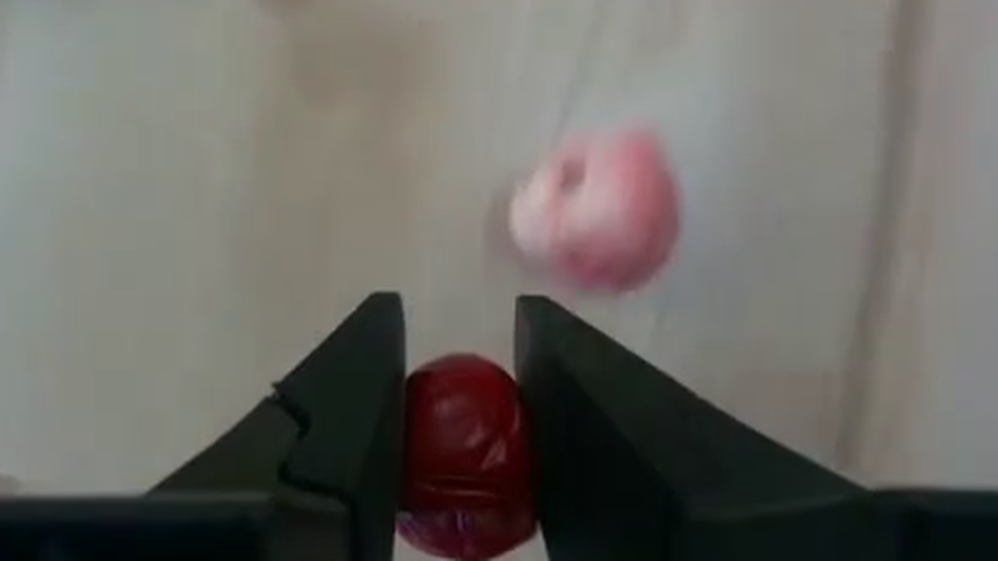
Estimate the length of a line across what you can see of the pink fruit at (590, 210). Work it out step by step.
True size: about 2.7 cm
Edge pixels: (509, 210), (679, 210)
Apparent size = 679 - 509 = 170 px
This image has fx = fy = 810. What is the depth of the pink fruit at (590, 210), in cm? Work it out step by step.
Distance = focal length * true size / apparent size = 810 * 2.7 / 170 = 12.9 cm
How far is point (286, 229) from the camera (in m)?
0.148
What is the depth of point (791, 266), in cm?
14.3
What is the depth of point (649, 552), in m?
0.058
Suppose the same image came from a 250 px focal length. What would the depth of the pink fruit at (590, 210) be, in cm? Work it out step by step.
Distance = focal length * true size / apparent size = 250 * 2.7 / 170 = 4.0 cm
